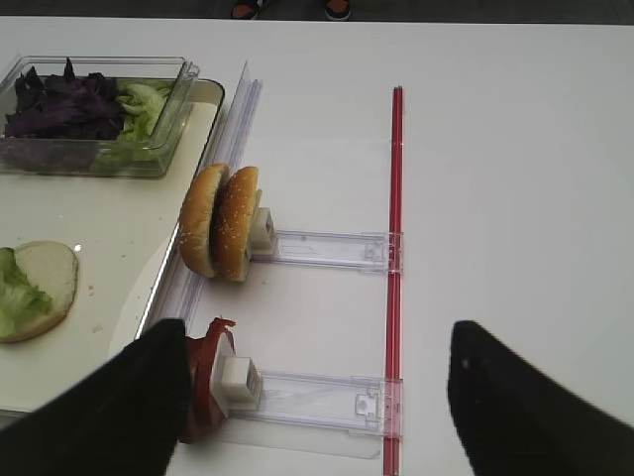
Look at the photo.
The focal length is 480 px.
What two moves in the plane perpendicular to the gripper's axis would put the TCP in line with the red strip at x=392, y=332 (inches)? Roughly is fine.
It's 2 in to the right and 5 in down in the gripper's frame.
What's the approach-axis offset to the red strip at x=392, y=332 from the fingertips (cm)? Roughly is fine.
21 cm along the approach axis.
